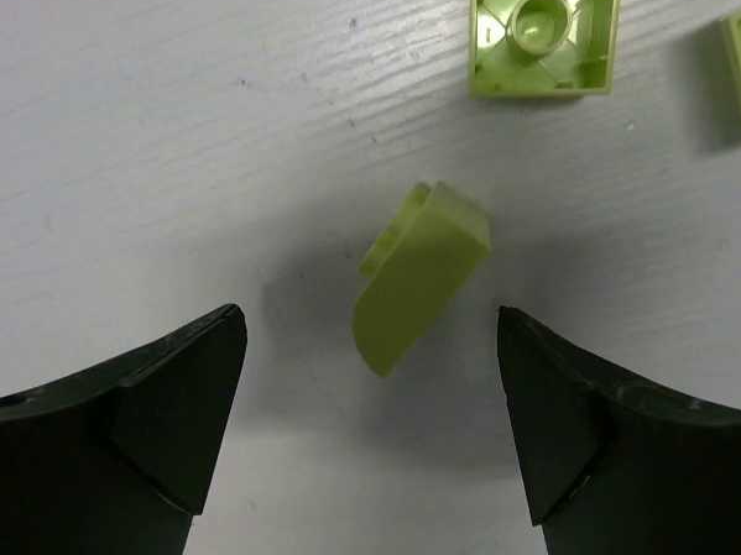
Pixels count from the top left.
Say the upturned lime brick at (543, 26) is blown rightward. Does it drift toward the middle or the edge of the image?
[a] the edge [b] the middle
a
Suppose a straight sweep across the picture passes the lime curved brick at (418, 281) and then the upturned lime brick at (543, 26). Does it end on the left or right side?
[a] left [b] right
b
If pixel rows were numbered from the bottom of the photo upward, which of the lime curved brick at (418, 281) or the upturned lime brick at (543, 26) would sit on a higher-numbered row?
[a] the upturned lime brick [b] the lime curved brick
a
